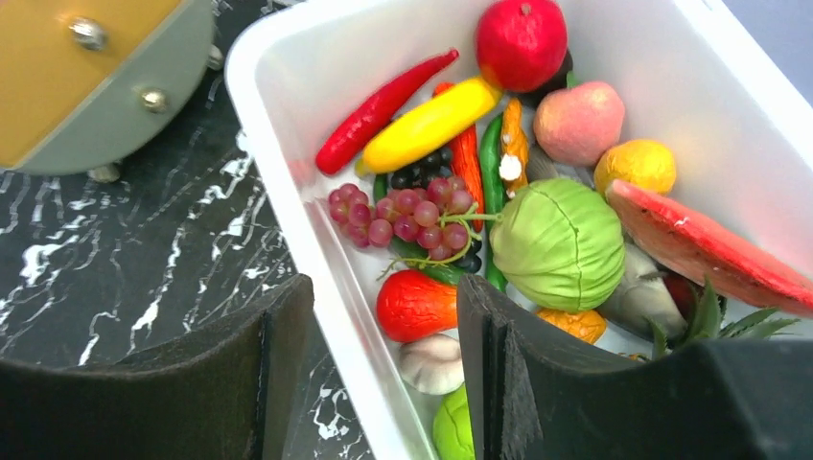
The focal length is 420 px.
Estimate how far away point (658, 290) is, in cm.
31.8
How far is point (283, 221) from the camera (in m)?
0.239
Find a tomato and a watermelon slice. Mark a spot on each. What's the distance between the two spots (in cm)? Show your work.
Tomato: pixel (416, 305), depth ≈ 31.3 cm
Watermelon slice: pixel (701, 245), depth ≈ 26.9 cm
Difference across the image ≈ 19.1 cm
Depth difference = 31.3 - 26.9 = 4.4 cm
Distance = √(difference across the image² + depth difference²) = √(19.1² + 4.4²) = 19.6 cm
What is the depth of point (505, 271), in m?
0.310
